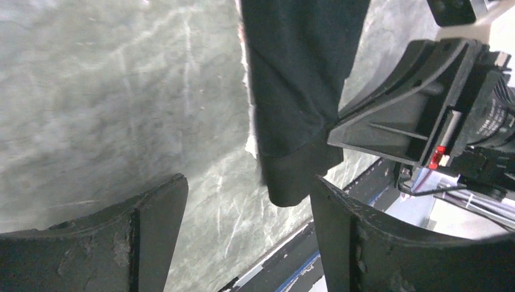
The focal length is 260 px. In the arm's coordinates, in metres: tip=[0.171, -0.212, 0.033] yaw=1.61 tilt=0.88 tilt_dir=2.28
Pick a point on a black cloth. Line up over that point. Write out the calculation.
Black cloth: at (303, 33)
Going straight down, the gripper lands at: (218, 163)
Gap right in the picture ~ 0.056 m
Gap up in the picture ~ 0.078 m
Picture right, in the arm's axes = (cos(yaw), sin(yaw)) = (cos(1.61), sin(1.61)) = (-0.039, 0.999)
Picture up, in the arm's axes = (-sin(yaw), cos(yaw)) = (-0.999, -0.039)
Move = gap right * picture right + gap up * picture up = 0.056 * (-0.039, 0.999) + 0.078 * (-0.999, -0.039) = (-0.080, 0.053) m
New position = tip + move = (0.171, -0.212) + (-0.080, 0.053) = (0.091, -0.159) m
Distance to move = sqrt((-0.080)**2 + 0.053**2) = 0.096 m
Lined up before the move (within 0.02 m)? 0.096 >= 0.02, so no
